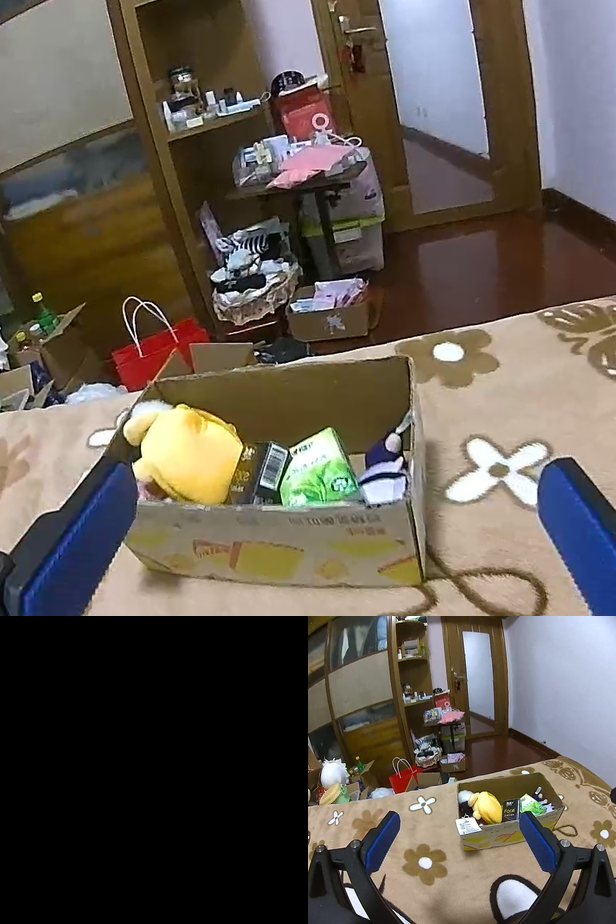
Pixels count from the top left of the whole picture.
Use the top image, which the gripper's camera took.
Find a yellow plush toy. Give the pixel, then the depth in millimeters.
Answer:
(192, 453), 340 millimeters

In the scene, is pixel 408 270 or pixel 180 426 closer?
pixel 180 426

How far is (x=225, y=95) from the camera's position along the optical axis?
1479 mm

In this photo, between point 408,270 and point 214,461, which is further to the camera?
point 408,270

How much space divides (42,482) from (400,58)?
1958mm

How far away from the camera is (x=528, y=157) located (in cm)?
197.5

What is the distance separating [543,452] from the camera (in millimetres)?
361

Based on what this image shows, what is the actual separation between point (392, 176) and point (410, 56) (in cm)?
54.2

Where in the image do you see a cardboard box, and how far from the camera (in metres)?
(277, 545), 0.290 metres

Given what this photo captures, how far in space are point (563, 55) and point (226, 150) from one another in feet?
4.678

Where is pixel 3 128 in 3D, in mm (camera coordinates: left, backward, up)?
(987, -1233, 582)

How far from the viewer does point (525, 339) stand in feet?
1.674

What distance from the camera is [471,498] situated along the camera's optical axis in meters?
0.350

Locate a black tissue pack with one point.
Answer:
(263, 472)

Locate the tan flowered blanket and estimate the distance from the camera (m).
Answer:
(571, 428), 0.374 m

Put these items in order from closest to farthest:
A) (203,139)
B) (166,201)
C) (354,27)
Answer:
(166,201)
(203,139)
(354,27)

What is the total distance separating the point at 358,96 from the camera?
1819 mm

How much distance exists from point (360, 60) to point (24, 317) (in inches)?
64.64

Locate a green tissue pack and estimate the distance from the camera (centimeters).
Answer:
(321,468), 31.4 centimeters

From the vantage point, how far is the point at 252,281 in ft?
4.704

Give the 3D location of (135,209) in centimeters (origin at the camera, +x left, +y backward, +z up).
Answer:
(56.9, -147.6, 32.4)

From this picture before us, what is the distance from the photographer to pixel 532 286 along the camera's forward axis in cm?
152.5

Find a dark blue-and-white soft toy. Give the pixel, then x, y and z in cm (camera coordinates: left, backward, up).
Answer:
[387,468], at (-5.6, -32.3, -11.3)
